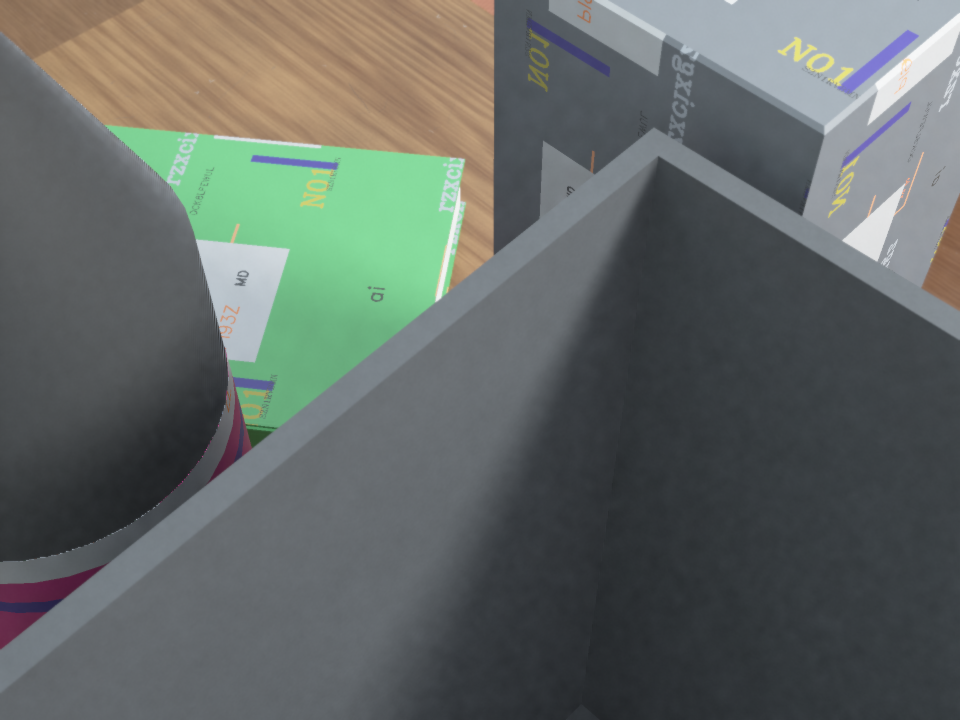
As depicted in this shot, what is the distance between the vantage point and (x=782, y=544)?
0.245 metres

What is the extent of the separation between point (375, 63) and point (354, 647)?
1.221 ft

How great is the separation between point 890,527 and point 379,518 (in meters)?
0.086

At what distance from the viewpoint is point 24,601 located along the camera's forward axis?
0.252 metres

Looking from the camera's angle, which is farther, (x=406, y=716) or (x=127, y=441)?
(x=406, y=716)

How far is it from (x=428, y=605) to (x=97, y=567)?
64mm

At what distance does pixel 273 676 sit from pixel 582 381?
7.4 centimetres

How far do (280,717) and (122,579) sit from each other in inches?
2.61

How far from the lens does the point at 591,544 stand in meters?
0.294

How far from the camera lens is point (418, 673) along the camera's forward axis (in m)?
0.255

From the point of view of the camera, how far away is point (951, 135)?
0.248 meters

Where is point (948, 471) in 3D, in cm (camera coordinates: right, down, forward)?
(7.2, 1.7, 19.9)

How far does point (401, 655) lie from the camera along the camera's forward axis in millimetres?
242

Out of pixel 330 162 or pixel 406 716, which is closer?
pixel 406 716

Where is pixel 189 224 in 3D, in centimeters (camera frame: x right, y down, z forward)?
(-5.4, -2.5, 24.0)

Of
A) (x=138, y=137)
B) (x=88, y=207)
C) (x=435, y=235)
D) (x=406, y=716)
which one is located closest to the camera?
(x=88, y=207)

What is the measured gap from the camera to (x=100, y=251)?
21.1 centimetres

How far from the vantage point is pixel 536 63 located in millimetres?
238

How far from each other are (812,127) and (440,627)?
0.117 meters

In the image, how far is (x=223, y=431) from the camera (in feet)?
0.856

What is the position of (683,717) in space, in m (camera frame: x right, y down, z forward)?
(0.051, 0.090, 0.328)

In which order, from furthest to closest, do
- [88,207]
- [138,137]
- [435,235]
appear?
[138,137], [435,235], [88,207]
